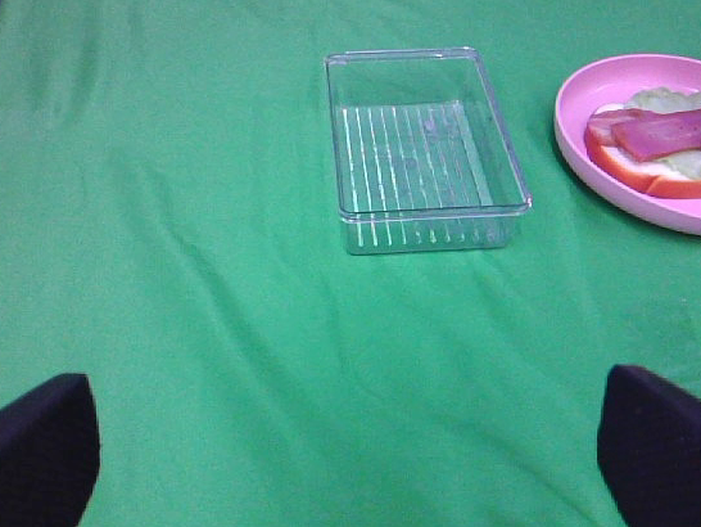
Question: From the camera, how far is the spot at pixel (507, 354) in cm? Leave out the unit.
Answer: 41.5

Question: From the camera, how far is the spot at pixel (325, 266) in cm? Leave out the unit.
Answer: 45.6

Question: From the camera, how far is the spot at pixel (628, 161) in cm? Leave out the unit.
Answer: 49.8

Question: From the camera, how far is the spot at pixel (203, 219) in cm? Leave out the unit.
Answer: 48.2

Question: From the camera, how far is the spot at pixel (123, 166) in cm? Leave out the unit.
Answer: 51.5

